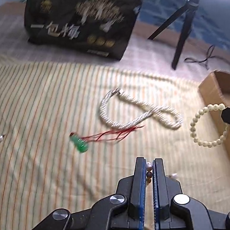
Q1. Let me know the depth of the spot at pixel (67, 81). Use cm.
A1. Roughly 32.4 centimeters.

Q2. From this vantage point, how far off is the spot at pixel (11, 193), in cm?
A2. Roughly 19.9 centimeters.

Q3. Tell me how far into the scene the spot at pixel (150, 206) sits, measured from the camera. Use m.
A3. Roughly 0.241 meters.

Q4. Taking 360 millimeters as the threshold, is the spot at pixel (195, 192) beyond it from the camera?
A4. No.

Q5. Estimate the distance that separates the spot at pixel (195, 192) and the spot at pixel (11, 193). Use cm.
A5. Roughly 27.5 centimeters.

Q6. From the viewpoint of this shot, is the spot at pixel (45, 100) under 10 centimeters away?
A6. No.

